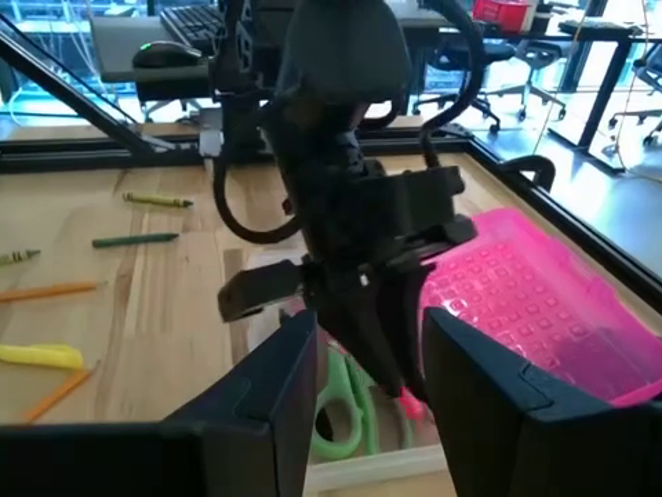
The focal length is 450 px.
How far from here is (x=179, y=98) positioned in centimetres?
86.1

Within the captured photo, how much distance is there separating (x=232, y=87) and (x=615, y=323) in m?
0.511

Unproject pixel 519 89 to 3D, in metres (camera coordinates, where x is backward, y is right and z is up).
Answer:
(-3.656, 1.541, 1.305)

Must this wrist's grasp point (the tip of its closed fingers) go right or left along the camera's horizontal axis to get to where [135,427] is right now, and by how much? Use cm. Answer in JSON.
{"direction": "left", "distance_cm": 2.5}

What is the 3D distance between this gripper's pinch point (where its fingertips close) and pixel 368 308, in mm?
161

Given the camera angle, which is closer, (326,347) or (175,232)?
(326,347)

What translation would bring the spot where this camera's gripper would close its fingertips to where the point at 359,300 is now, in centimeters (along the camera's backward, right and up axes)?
(-15.4, 0.7, -1.2)

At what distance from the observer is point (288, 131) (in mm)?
260

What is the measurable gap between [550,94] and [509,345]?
3916 millimetres

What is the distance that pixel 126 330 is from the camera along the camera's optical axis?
0.374 metres

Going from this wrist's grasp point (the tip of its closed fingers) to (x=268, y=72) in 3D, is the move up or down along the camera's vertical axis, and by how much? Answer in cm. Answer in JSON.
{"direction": "up", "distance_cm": 13.1}

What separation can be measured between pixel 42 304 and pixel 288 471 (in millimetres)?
411

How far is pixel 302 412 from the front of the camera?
80mm

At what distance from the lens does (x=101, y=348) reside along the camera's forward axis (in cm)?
35.7

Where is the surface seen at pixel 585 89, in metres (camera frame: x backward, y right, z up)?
(-3.747, 2.137, 1.339)

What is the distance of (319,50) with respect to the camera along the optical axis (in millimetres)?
209

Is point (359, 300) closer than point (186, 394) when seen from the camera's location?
Yes

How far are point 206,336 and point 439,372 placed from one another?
0.318 meters

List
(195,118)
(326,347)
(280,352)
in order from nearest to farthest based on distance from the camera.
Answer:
(280,352)
(326,347)
(195,118)

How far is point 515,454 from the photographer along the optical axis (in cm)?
6.1

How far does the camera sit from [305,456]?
8.4cm

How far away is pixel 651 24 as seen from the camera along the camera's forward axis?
105.67 inches

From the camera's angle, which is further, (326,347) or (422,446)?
(326,347)

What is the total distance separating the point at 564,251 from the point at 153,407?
346 millimetres

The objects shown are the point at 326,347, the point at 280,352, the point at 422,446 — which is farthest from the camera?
the point at 326,347

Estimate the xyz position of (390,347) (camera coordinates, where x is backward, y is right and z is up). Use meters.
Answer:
(-0.280, 0.037, -0.062)

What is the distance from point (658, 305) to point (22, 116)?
3775 millimetres
